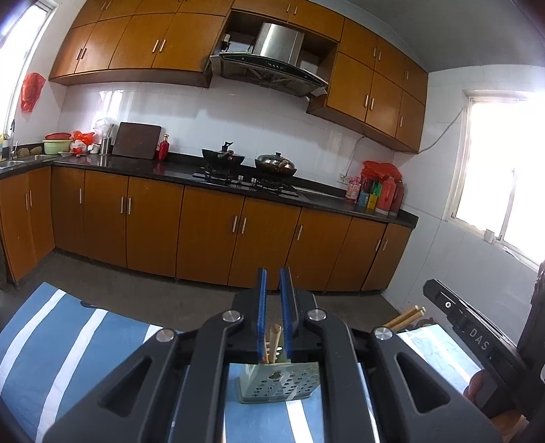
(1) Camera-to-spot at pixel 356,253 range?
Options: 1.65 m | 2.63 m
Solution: 1.65 m
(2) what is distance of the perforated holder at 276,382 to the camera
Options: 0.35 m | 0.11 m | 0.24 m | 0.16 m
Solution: 0.24 m
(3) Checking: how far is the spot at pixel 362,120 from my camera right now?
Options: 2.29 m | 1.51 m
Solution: 1.51 m
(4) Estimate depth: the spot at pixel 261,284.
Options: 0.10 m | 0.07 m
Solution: 0.10 m
